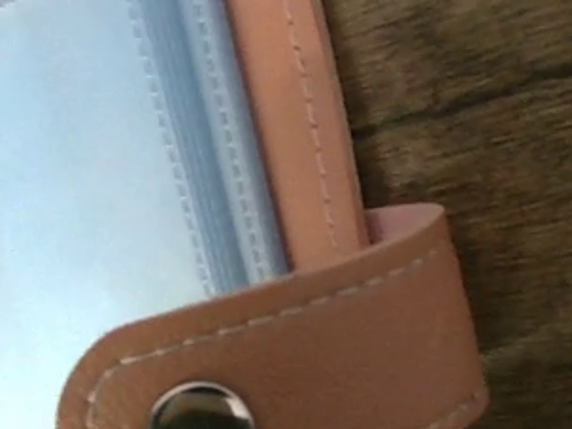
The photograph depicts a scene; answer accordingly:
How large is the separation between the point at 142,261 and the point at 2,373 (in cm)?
3.7

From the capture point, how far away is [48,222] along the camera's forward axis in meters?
0.102

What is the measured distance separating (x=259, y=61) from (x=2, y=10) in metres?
0.035

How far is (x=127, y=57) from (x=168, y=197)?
0.056ft

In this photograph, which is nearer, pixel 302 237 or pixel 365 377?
pixel 365 377

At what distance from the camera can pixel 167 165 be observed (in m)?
0.091

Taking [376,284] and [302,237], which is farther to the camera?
[302,237]

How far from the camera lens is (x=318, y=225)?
8.9 cm

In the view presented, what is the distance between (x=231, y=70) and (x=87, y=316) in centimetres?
3.9

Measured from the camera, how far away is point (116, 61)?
9.1 cm

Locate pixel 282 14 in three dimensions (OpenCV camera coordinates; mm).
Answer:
(0, -23, 88)

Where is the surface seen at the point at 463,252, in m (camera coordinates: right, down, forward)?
(0.021, 0.004, 0.085)

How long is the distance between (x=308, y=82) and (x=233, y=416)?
0.138ft

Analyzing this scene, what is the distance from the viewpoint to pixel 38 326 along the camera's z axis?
0.107 metres

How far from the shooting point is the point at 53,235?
0.102 metres

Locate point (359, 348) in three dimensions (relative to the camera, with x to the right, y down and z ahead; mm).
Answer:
(7, 13, 68)

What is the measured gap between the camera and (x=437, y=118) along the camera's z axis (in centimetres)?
8.3

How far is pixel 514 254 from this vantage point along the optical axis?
8.2 centimetres

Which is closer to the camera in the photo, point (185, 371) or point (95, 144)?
point (185, 371)

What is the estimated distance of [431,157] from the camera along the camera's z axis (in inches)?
3.33
